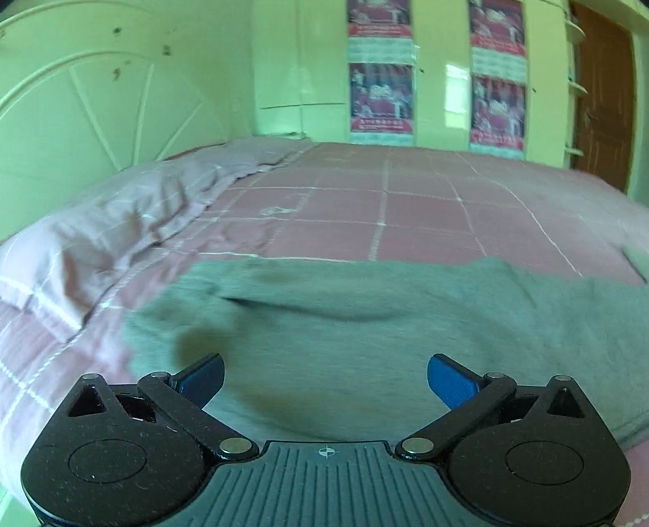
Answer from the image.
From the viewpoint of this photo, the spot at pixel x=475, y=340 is 22.4 centimeters away.
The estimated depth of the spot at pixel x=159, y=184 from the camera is 58.9 centimeters.
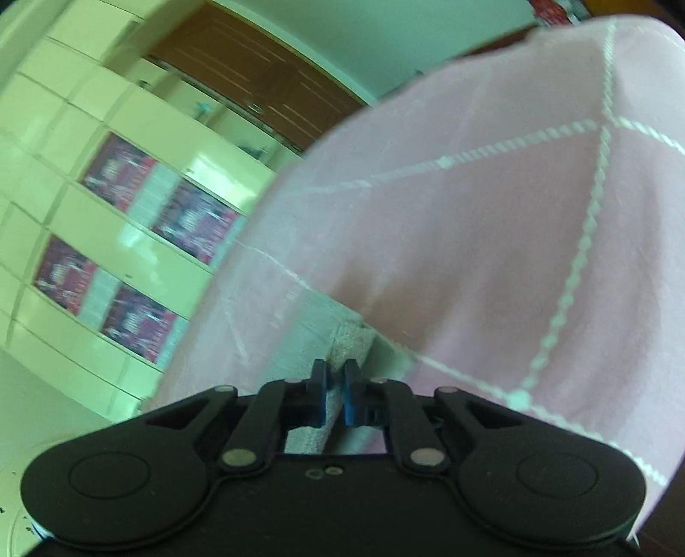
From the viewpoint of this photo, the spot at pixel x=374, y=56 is 207.9 centimeters away.
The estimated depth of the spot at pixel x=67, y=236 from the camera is 148.3 centimeters.
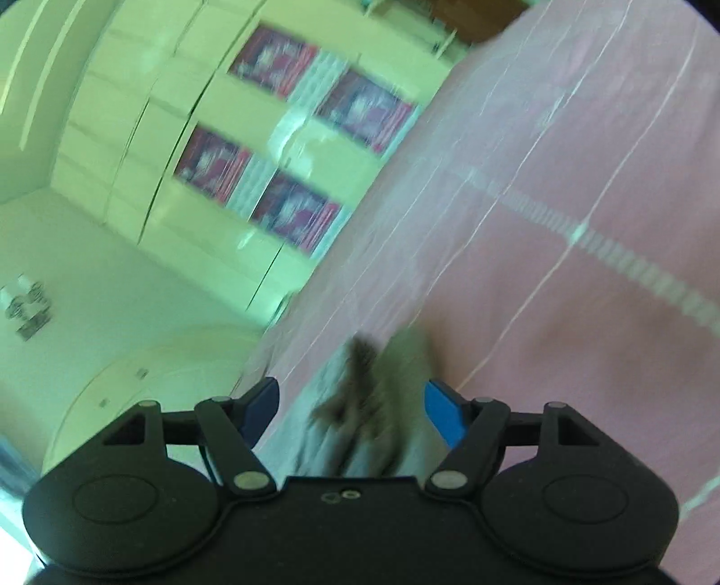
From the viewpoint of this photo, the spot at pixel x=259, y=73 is 158.2 centimeters away.
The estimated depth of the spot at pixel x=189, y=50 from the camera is 146.0 centimeters.
